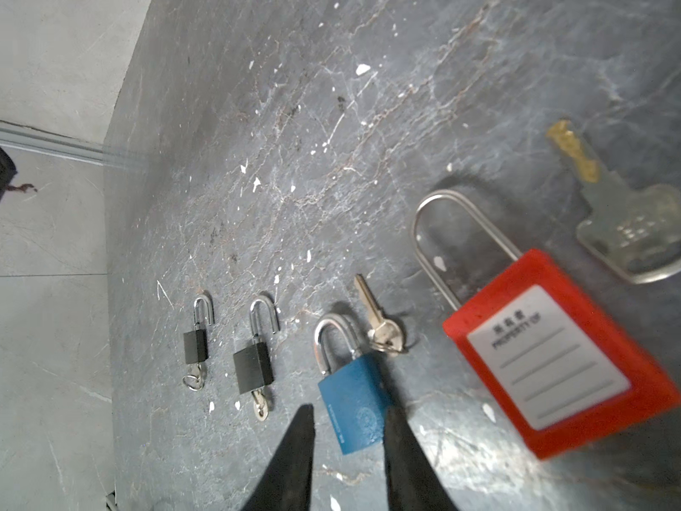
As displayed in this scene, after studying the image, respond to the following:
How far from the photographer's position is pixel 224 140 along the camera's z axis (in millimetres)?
258

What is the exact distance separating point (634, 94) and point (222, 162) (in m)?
0.265

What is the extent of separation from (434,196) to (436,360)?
6.5 cm

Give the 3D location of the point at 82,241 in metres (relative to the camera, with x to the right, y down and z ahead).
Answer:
(-0.599, -0.032, 0.686)

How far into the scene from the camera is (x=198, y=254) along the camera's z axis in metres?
0.294

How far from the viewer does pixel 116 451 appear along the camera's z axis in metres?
0.547

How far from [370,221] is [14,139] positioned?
88.9cm

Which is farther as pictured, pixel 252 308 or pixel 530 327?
pixel 252 308

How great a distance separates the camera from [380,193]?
14.3 centimetres

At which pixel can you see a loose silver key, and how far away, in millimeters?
(621, 211), 82 millimeters

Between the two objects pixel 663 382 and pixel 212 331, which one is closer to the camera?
pixel 663 382

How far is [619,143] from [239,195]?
0.752 ft

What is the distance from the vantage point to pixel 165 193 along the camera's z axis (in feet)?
1.206

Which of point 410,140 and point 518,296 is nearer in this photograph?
point 518,296

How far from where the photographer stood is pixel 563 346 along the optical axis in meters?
0.076

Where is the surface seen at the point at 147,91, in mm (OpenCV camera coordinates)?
(-281, -225, 427)

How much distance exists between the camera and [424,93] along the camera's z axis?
0.418 ft

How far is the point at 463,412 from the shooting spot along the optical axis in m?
0.114
